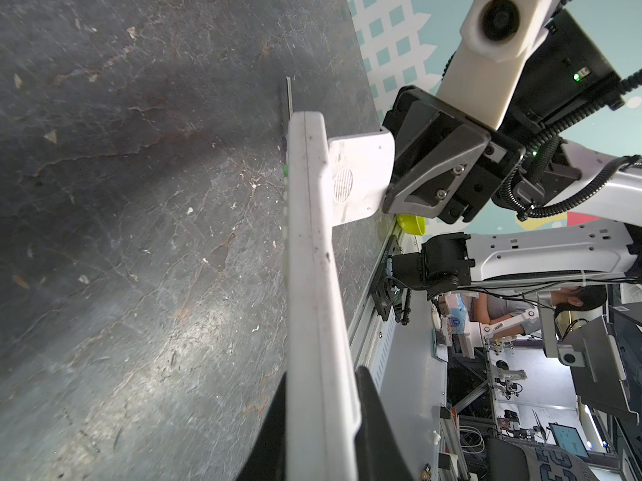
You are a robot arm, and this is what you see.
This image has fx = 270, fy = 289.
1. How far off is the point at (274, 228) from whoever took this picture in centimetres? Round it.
27
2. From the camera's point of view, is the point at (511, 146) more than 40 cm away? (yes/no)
no
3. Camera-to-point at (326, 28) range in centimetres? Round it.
46
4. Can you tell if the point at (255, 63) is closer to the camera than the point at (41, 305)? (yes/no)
no
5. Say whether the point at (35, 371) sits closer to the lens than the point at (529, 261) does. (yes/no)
yes
